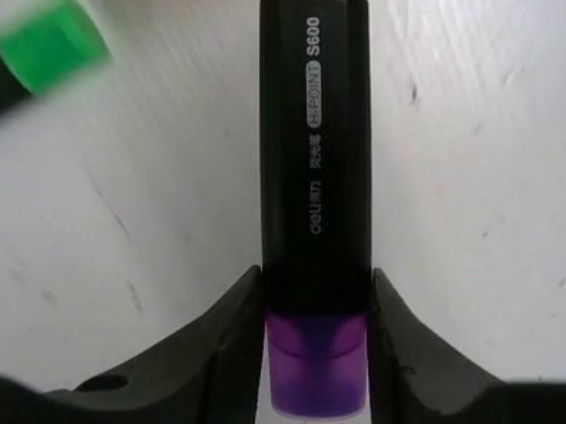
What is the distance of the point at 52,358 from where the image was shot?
0.288m

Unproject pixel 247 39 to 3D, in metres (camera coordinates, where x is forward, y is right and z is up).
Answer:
(0.232, -0.014, 0.070)

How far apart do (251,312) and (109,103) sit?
6.36 inches

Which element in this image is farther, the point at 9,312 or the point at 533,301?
the point at 9,312

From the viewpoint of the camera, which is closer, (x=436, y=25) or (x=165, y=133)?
(x=436, y=25)

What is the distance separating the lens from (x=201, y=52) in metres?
0.236

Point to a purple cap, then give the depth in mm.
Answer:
[318,370], 140 mm

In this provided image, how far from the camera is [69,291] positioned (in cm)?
27.5

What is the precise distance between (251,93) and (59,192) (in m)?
0.098

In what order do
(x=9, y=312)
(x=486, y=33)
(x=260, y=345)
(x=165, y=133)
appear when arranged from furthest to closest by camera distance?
(x=9, y=312) > (x=165, y=133) > (x=486, y=33) > (x=260, y=345)

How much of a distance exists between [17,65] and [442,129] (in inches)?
6.79

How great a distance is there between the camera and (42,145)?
255 millimetres

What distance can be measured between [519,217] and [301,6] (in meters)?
0.163

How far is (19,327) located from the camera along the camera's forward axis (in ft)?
0.933

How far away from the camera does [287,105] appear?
127 millimetres

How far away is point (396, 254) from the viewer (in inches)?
9.91

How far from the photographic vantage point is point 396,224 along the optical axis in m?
0.248

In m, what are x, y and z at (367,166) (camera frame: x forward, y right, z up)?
(0.133, 0.020, 0.011)
